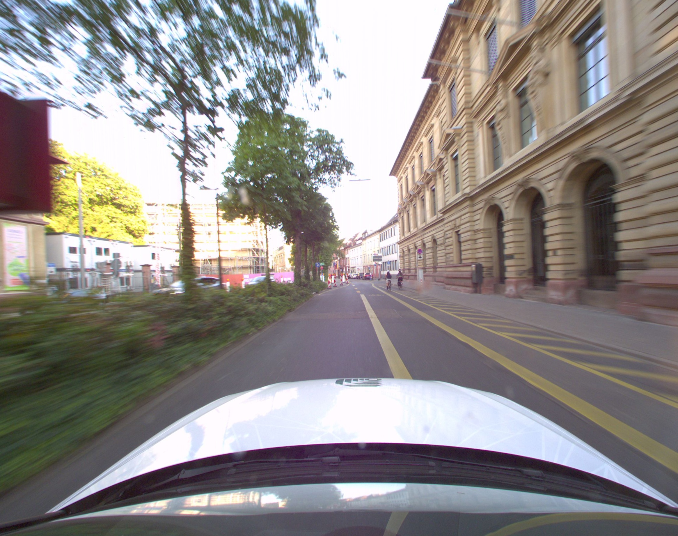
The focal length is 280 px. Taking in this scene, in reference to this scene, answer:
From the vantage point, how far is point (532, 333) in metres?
6.40

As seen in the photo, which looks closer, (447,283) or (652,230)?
(652,230)

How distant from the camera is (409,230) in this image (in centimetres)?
3673

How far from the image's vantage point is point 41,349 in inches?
125

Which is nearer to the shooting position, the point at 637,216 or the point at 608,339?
the point at 608,339

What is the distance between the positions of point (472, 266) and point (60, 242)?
3052cm

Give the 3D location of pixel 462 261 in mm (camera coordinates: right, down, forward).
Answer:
(7928, -426, 17491)

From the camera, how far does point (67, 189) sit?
3.54 m

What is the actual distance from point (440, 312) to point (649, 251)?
18.4 feet

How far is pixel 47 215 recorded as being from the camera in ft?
11.4

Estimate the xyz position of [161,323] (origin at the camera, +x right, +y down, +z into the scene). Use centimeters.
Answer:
(-276, 85, 458)

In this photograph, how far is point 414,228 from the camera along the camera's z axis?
32.6 meters

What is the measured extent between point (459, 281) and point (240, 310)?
1439cm

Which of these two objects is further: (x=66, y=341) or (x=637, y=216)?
(x=637, y=216)

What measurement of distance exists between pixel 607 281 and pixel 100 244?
119 feet

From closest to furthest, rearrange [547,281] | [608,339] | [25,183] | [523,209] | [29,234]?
1. [25,183]
2. [608,339]
3. [547,281]
4. [523,209]
5. [29,234]

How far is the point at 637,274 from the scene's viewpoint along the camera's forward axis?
6.60 m

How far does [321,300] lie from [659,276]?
43.3 ft

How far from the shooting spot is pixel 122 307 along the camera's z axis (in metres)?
4.60

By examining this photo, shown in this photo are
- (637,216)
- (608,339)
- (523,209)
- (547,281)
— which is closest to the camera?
(608,339)

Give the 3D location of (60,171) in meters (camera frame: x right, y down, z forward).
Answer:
(-3.19, -1.10, 3.47)

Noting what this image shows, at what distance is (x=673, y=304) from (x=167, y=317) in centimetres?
1071

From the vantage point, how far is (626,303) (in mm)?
7267
